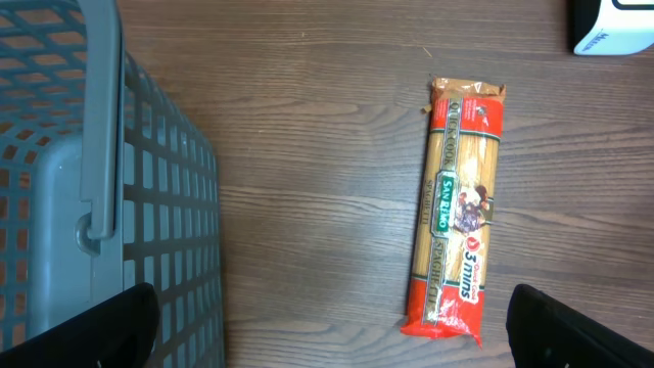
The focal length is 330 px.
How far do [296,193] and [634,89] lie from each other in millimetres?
461

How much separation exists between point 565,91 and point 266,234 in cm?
43.6

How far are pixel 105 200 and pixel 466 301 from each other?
1.174ft

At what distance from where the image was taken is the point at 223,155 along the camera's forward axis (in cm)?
44.8

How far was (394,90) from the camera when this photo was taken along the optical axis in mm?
446

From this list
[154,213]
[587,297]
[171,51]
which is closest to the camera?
[154,213]

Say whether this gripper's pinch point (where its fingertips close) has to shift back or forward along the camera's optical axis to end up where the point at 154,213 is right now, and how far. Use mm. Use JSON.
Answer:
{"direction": "forward", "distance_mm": 144}

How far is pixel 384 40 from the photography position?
0.455 m

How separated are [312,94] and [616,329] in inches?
18.72

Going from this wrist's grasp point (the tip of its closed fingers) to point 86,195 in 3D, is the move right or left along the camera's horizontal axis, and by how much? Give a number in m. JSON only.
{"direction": "left", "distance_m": 0.121}

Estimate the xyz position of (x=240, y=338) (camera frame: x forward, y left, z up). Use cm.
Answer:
(41.9, 11.2, -19.5)

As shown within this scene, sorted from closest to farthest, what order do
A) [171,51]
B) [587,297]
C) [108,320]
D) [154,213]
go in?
1. [108,320]
2. [154,213]
3. [587,297]
4. [171,51]

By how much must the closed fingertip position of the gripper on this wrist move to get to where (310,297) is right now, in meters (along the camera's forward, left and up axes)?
(0.324, 0.023, -0.109)

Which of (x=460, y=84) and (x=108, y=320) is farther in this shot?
(x=460, y=84)

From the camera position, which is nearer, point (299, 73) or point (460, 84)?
point (460, 84)

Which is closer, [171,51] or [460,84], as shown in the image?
[460,84]

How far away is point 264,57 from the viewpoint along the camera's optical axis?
1.515 feet

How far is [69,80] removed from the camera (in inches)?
12.87

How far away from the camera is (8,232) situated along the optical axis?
15.29 inches

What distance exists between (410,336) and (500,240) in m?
0.164

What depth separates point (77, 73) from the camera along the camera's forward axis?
330mm

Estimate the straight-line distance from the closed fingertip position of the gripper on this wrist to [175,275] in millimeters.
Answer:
216

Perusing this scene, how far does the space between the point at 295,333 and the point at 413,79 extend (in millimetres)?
365

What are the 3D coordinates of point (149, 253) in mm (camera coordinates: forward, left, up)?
(226, 123, -46)

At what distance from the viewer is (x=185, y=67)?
0.467 metres

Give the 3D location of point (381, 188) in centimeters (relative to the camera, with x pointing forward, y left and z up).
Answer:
(43.1, -6.8, -0.4)

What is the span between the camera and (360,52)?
455 mm
